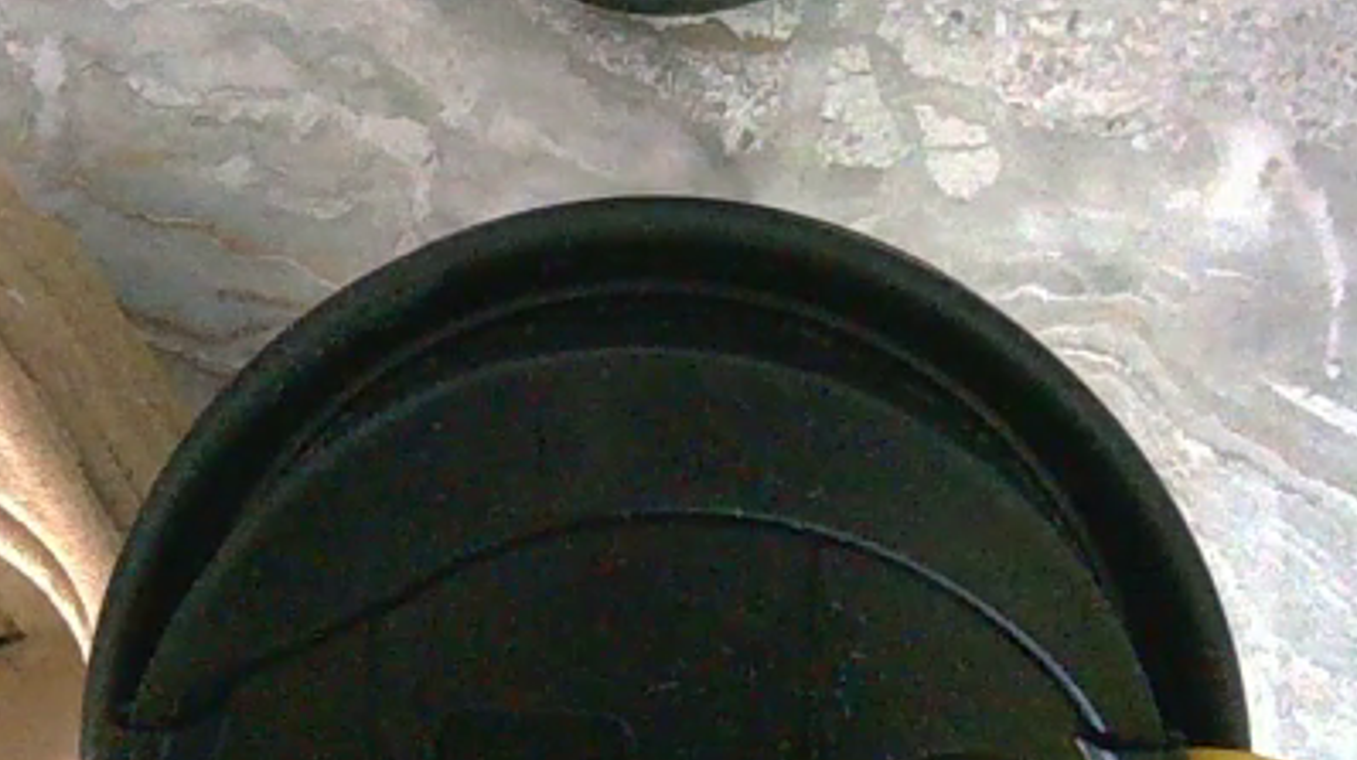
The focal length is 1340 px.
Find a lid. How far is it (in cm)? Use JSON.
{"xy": [663, 662], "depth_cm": 8.5}
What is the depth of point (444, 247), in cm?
9.9
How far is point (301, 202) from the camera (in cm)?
22.3
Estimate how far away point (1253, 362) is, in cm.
21.8
